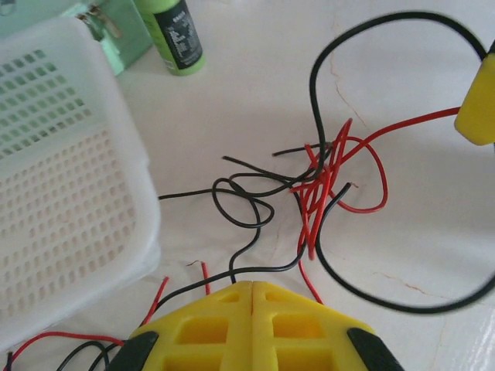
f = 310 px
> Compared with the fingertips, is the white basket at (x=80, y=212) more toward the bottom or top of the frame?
top
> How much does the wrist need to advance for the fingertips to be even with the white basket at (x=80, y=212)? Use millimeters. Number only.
182
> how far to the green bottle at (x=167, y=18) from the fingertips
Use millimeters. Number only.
300
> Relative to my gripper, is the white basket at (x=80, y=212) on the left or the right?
left
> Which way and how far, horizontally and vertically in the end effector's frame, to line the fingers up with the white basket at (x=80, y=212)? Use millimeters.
left: 166, then down: 79
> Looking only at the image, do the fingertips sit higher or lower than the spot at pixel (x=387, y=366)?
higher
